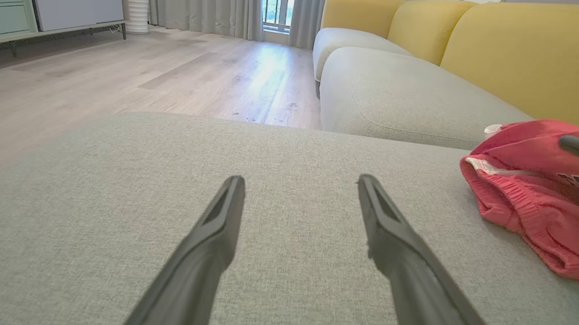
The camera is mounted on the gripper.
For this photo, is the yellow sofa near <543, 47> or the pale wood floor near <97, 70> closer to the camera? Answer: the yellow sofa
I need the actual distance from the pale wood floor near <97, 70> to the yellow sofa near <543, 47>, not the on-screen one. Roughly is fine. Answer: 2.1 m
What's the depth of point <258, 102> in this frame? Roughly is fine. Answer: 1.6 m
